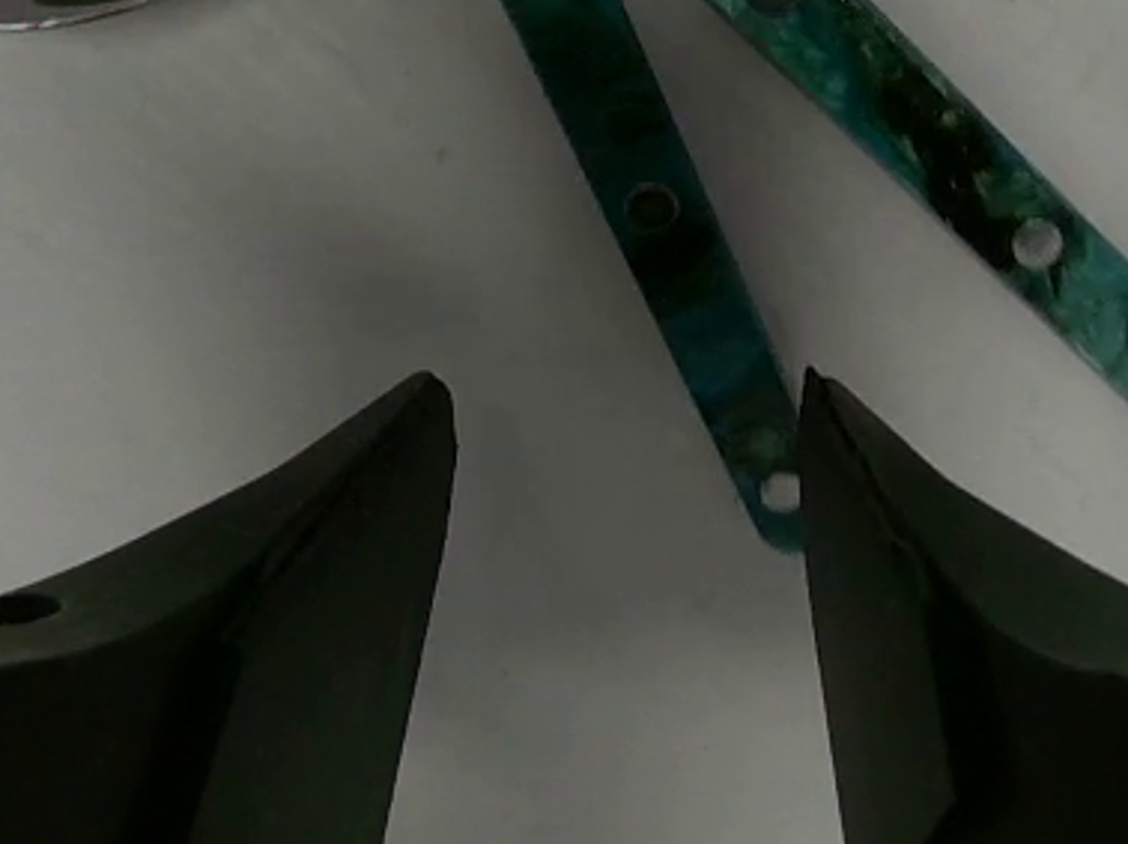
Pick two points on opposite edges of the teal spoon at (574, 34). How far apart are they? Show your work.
True size ≈ 1.2 cm
Opposite edges: (529, 55), (624, 12)
Size in the image = √((624 − 529)² + (55 − 12)²) = 104 px
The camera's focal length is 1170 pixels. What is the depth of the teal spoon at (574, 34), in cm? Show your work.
Depth = focal length × true size / size in the image = 1170 × 1.2 / 104 = 13.5 cm
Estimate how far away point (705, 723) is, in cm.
19.0
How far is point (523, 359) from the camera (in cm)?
16.1
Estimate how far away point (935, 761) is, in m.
0.073
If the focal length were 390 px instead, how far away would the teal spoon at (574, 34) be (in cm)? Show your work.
Depth = focal length × true size / size in the image = 390 × 1.2 / 104 = 4.5 cm
